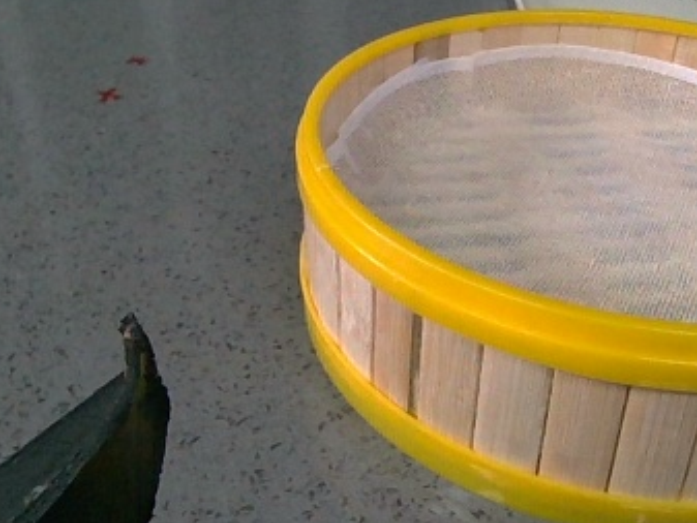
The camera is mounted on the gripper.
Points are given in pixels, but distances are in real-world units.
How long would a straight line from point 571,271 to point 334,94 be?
10.0 cm
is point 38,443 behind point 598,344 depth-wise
No
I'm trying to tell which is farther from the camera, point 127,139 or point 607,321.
Point 127,139
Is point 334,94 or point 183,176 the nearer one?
Point 334,94
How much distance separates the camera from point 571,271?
25.5 cm
